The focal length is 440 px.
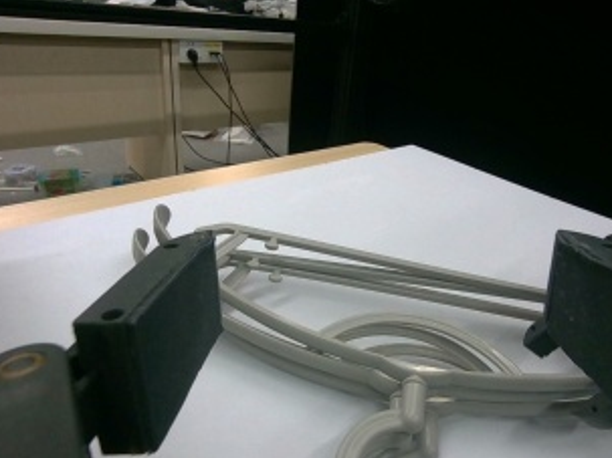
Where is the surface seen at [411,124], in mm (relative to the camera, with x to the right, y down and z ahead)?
(303, -301, 1225)

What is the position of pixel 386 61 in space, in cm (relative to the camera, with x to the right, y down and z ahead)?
(23.8, -49.0, 125.1)

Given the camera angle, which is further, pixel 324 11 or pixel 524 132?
pixel 324 11

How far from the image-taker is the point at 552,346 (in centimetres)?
24.3

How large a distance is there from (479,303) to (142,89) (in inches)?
60.93

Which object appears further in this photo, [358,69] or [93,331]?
[358,69]

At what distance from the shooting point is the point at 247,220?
450 mm

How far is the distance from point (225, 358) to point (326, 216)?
8.79 inches

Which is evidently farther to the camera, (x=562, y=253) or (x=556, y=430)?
(x=556, y=430)

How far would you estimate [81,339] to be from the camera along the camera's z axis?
68mm

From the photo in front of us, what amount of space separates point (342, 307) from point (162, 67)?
1.486 meters

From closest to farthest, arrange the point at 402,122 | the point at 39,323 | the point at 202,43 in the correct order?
the point at 39,323
the point at 402,122
the point at 202,43

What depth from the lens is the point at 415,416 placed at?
0.209 meters

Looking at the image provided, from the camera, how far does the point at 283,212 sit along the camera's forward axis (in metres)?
0.471

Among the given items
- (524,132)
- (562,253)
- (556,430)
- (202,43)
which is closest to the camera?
(562,253)

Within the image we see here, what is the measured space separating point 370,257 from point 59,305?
22.4cm

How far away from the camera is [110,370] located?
0.227ft

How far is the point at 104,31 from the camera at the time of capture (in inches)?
55.14

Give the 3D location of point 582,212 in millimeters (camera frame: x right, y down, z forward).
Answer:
(351, -20, 520)

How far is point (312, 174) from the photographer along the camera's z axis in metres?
0.575

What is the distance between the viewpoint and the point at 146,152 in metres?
1.923

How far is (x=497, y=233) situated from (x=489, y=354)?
0.239 meters
